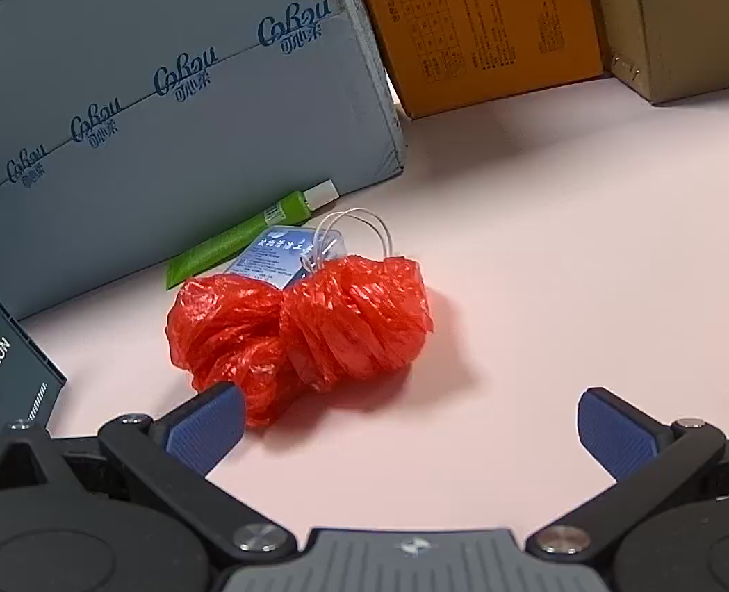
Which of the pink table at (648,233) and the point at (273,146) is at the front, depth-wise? The pink table at (648,233)
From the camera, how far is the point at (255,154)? About 385 millimeters
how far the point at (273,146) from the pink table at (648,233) About 273 millimeters
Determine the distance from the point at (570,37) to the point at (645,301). About 309 millimeters
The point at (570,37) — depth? About 408 millimeters
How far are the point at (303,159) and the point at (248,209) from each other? About 64 millimeters
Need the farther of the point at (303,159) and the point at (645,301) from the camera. The point at (303,159)
